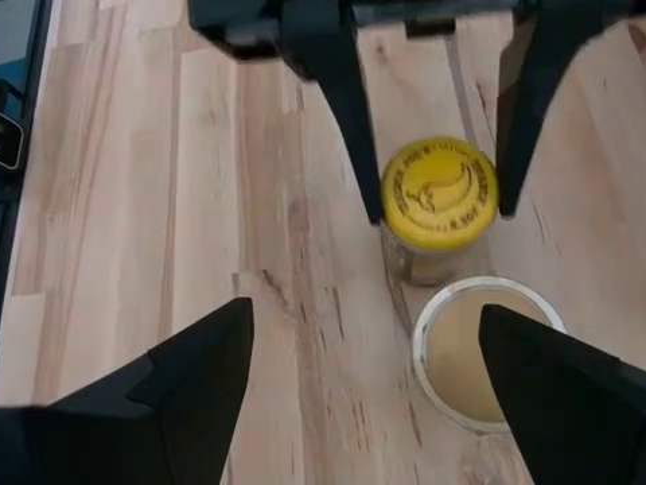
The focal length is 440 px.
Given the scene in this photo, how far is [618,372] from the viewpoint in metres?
0.070

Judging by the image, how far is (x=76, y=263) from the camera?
13.25 inches

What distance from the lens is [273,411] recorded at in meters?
0.276

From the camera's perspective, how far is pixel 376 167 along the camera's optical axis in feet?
0.559

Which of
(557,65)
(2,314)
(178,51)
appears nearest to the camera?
(557,65)

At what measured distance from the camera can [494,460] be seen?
0.806ft

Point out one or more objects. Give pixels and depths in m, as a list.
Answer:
- tan-lidded jar (455,353): 0.166 m

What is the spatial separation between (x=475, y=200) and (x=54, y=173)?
13.78 inches

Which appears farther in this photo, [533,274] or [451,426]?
[533,274]

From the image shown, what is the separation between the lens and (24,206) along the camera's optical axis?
1.188 feet

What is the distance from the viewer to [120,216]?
34.3 centimetres

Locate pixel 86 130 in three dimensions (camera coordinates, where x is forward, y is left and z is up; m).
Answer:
(0.378, 0.204, 0.097)

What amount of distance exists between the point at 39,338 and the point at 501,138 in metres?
0.336

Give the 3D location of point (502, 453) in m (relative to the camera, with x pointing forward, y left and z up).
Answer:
(0.246, -0.103, -0.121)

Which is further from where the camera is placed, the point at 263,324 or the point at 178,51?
the point at 178,51

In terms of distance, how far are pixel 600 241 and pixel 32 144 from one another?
45.2cm

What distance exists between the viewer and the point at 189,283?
315 mm

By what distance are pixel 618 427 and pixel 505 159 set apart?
4.73 inches
